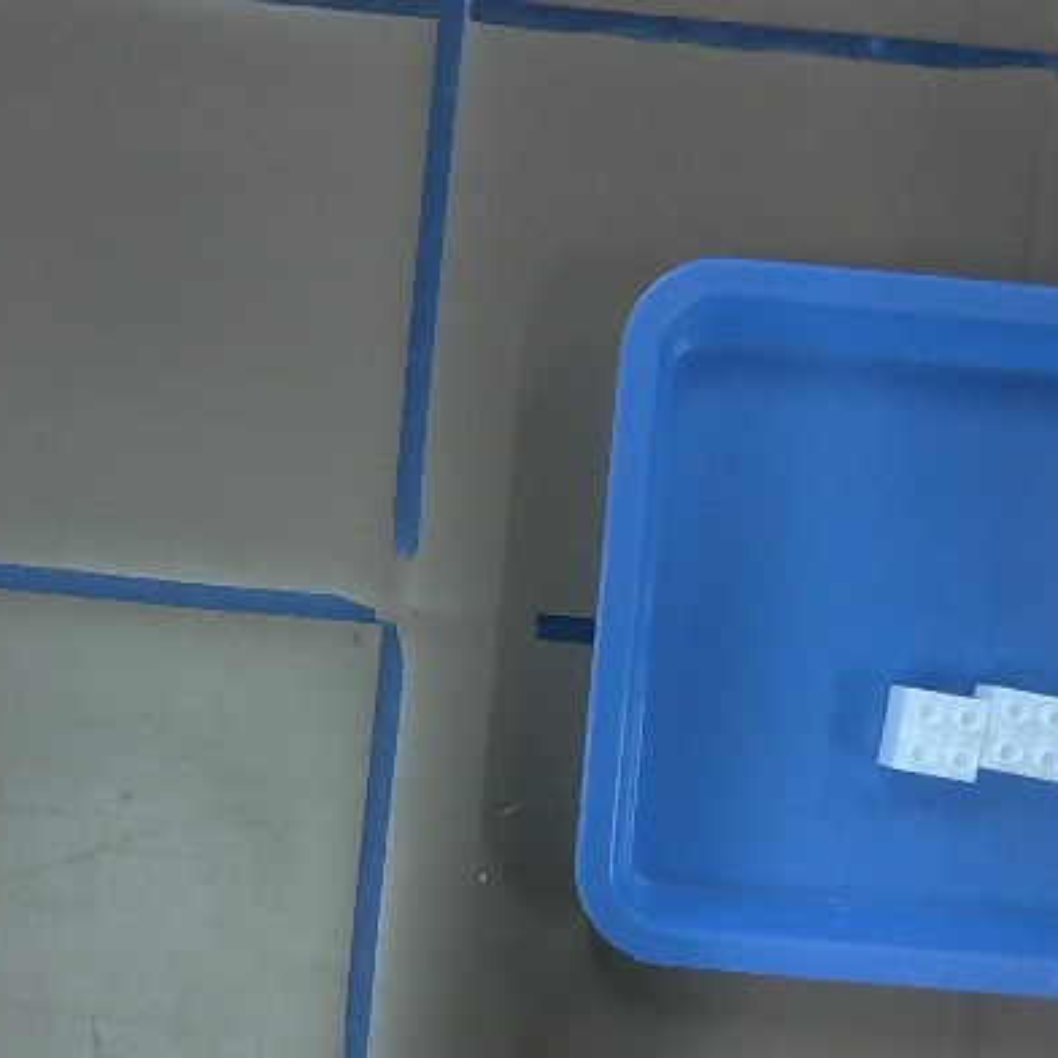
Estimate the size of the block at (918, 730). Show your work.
True size ≈ 3.6 cm
Edge pixels: (885, 725), (981, 742)
Size in pixels = √((981 − 885)² + (742 − 725)²) = 97 px
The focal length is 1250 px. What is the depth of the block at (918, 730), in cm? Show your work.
Distance = focal length × true size ÷ size in pixels = 1250 × 3.6 ÷ 97 = 46.4 cm
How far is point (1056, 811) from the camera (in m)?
0.50
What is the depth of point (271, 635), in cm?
50.3
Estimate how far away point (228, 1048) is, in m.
0.51
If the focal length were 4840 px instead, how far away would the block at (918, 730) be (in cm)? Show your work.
Distance = focal length × true size ÷ size in pixels = 4840 × 3.6 ÷ 97 = 179.6 cm
